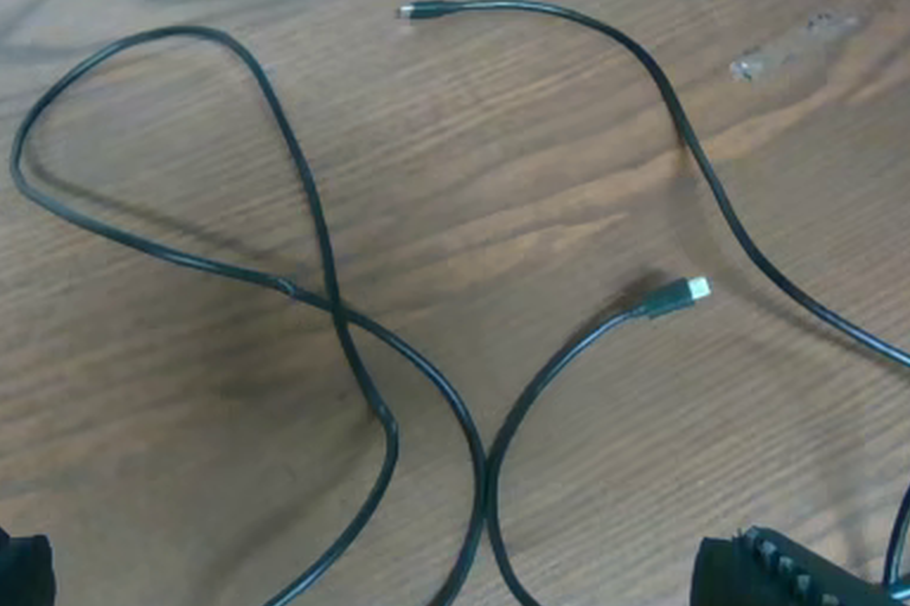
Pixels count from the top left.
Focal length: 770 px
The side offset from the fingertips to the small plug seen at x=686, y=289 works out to 13 centimetres right.
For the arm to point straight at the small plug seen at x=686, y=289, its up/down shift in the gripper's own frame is 7 centimetres down.
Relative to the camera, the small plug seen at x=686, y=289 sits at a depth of 32 centimetres.
